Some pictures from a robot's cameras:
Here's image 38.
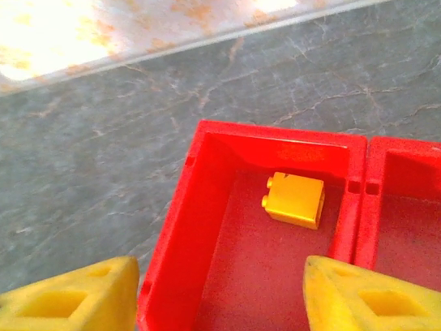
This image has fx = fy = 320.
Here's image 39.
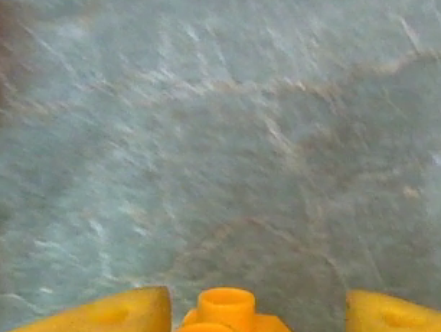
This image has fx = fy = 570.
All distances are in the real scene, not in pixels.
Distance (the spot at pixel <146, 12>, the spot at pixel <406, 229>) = 7 centimetres.
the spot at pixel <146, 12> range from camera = 12 centimetres.
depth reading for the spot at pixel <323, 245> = 11 centimetres.
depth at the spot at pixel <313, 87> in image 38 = 31 centimetres.
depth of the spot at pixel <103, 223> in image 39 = 12 centimetres.
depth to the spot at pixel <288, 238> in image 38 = 26 centimetres.
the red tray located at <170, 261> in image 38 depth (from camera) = 22 centimetres.
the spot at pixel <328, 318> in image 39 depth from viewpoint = 11 centimetres.
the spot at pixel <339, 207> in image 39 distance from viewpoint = 11 centimetres.
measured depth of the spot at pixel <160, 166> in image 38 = 34 centimetres.
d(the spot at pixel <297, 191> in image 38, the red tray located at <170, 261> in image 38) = 11 centimetres.
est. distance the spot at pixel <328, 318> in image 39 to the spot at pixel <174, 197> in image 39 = 4 centimetres.
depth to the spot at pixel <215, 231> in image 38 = 28 centimetres.
